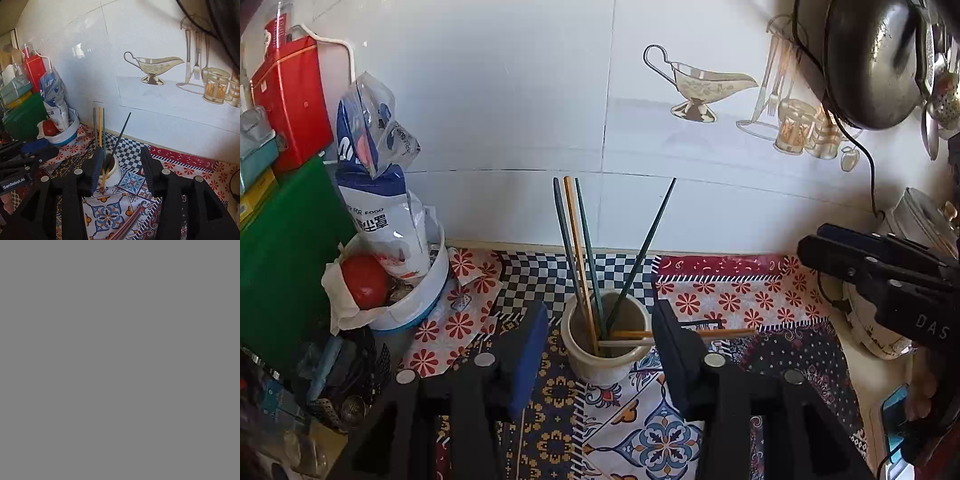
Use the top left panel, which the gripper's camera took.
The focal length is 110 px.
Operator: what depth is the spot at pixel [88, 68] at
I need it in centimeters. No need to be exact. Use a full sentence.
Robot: The spot at pixel [88, 68] lies at roughly 31 cm from the camera.
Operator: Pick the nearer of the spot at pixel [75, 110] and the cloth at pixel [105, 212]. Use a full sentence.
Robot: From the camera's viewpoint, the closer of the spot at pixel [75, 110] and the cloth at pixel [105, 212] is the cloth at pixel [105, 212].
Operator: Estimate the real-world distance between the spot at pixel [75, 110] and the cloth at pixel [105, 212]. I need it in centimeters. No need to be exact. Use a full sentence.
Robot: The estimated distance from the cloth at pixel [105, 212] to the spot at pixel [75, 110] is 41 cm.
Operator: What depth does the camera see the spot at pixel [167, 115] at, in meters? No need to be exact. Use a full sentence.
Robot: Looking through the camera, the spot at pixel [167, 115] is about 0.27 m away.
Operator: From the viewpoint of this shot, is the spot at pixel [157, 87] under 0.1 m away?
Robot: no
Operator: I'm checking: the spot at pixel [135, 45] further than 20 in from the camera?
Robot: no
